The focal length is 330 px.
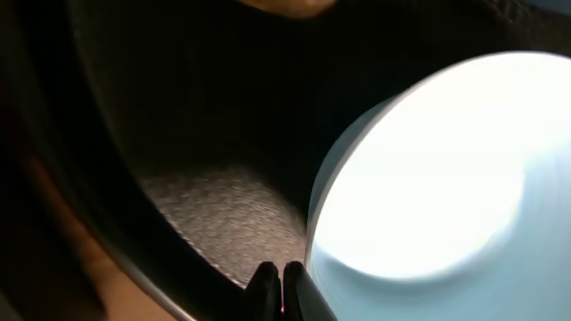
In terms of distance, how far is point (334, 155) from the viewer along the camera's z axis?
0.134 m

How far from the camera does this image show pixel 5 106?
0.117m

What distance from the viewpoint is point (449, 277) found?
14.3cm

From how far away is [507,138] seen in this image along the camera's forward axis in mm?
119

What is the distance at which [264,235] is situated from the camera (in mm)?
141

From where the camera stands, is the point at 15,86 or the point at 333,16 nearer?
the point at 15,86

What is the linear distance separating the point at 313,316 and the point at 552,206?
0.372ft

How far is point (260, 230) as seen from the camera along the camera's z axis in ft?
0.460

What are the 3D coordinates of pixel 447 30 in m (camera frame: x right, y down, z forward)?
(0.064, -0.052, 0.133)

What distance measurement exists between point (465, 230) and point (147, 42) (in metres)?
0.145

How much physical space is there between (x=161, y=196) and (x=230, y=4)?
0.077 m

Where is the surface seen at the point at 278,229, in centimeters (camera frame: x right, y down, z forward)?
(-0.3, 2.9, 14.1)

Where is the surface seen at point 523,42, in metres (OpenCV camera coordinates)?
(0.099, -0.049, 0.139)

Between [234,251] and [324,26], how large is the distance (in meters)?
0.097

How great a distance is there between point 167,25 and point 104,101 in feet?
0.118

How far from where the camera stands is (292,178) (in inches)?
5.40

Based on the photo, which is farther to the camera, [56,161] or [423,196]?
[423,196]

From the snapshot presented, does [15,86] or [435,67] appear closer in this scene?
[15,86]

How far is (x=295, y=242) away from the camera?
144 millimetres

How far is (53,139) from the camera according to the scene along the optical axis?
10.7cm

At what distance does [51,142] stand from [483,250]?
16.9cm
